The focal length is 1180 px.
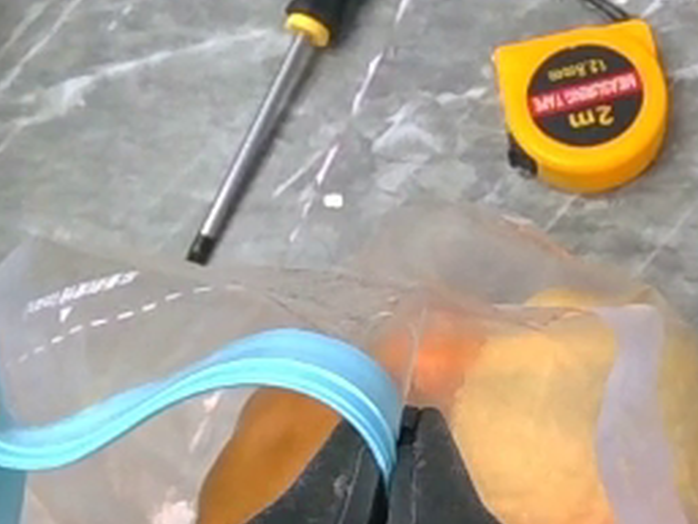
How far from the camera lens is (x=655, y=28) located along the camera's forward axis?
42.7 cm

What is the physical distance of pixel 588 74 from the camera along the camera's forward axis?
1.324 ft

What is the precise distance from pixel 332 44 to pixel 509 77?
0.08 meters

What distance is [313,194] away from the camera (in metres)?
0.44

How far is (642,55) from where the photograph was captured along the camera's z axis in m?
0.40

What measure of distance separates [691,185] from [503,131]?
0.229ft

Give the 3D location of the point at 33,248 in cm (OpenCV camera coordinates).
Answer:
(-11.3, -0.5, 43.7)

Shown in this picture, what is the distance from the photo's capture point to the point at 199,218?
444mm

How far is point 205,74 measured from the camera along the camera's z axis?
1.523 feet

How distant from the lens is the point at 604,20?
1.421 ft

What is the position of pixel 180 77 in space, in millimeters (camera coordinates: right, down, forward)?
(-65, -72, 466)

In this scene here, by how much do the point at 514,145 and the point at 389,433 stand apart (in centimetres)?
29.1

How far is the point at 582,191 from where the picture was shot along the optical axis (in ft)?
1.35

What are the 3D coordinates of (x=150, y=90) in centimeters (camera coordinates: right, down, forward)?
(-7.6, -6.6, 46.7)

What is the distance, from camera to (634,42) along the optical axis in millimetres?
405
